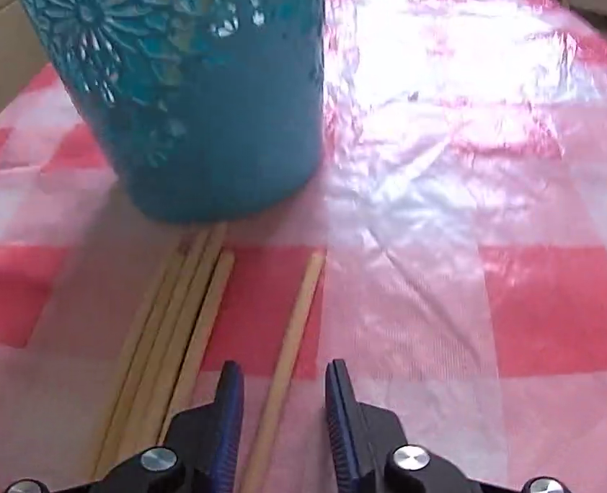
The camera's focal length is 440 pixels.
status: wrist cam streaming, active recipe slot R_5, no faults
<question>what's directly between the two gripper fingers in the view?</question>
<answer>a single thin wooden stick</answer>
<question>Which object lies further away from the lens, the red-and-white checked table seen at (535, 290) or the spot seen at (196, 37)?</question>
<answer>the red-and-white checked table</answer>
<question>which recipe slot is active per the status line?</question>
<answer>R_5</answer>
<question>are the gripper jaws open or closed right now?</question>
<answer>open</answer>
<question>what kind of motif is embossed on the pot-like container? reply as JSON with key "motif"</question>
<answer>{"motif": "floral"}</answer>
